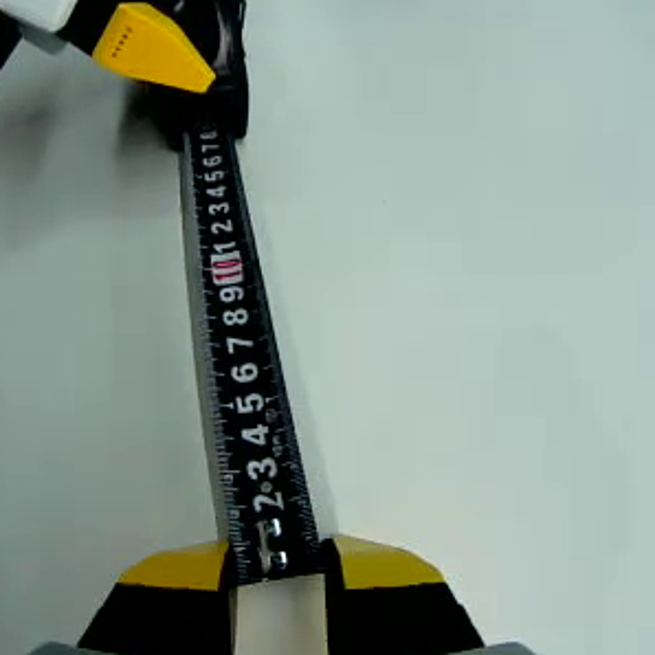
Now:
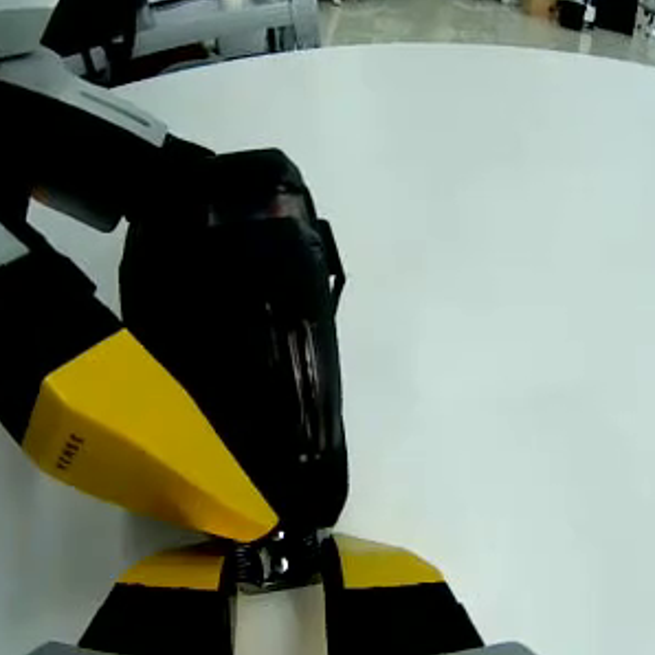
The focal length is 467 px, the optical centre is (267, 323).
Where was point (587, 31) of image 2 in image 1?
out of view
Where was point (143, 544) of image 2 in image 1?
[125, 166]
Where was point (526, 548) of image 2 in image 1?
[368, 157]
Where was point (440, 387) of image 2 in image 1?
[314, 91]
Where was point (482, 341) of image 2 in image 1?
[345, 74]
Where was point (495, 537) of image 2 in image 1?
[347, 151]
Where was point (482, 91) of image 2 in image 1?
out of view
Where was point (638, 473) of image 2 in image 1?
[457, 138]
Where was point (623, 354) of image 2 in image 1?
[452, 88]
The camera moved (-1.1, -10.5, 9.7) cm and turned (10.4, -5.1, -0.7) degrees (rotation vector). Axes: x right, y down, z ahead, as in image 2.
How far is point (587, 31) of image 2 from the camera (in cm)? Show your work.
Match in image 1: out of view, so can't triangulate
Depth by eye ≈ 279.6 cm
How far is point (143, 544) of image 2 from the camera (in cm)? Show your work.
Match in image 1: (125, 166)
Lens distortion: too large to triangulate
Depth by eye ≈ 12.9 cm
